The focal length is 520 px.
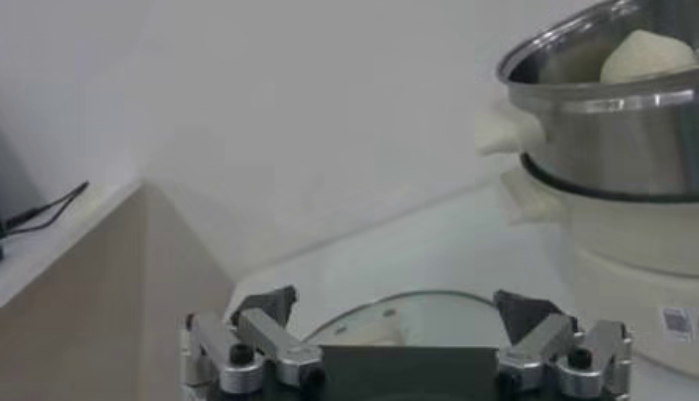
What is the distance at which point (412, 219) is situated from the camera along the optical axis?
2.374 feet

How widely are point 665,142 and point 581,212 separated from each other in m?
0.09

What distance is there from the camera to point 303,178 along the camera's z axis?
738 mm

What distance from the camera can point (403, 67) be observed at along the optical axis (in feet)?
2.18

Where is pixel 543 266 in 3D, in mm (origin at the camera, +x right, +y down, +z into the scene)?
(198, 67, 517)

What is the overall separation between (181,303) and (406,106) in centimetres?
47.1

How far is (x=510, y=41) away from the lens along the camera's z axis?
0.64 m

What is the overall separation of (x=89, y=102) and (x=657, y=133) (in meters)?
0.70

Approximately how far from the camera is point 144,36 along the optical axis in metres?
0.68

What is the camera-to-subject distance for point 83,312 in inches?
33.35

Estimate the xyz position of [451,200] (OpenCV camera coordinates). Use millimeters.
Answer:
(144, 0, 719)

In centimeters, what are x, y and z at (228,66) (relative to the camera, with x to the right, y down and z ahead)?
(-16.0, -17.9, 68.3)

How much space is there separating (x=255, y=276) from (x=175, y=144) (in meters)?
0.22

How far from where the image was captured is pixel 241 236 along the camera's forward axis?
78.2 cm

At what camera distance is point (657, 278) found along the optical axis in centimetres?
32.1

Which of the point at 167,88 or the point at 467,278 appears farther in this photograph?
the point at 167,88

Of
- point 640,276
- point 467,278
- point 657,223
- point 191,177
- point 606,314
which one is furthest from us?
point 191,177

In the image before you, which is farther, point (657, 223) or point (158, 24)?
point (158, 24)

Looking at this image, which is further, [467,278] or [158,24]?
[158,24]

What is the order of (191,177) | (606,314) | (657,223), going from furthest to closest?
(191,177) → (606,314) → (657,223)

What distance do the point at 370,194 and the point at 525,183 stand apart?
35.8cm

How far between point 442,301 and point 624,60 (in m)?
0.29

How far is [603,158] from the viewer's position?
300 millimetres
